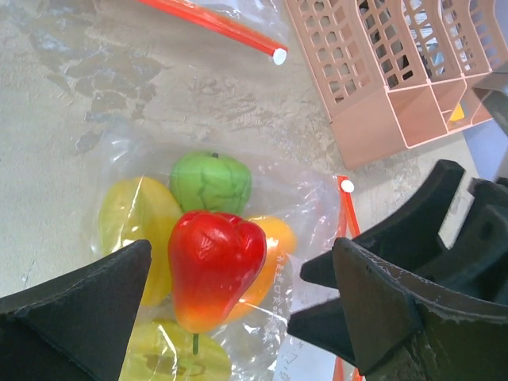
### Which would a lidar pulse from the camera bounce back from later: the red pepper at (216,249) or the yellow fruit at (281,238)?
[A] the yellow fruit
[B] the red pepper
A

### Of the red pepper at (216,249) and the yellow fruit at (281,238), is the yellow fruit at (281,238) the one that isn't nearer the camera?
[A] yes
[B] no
A

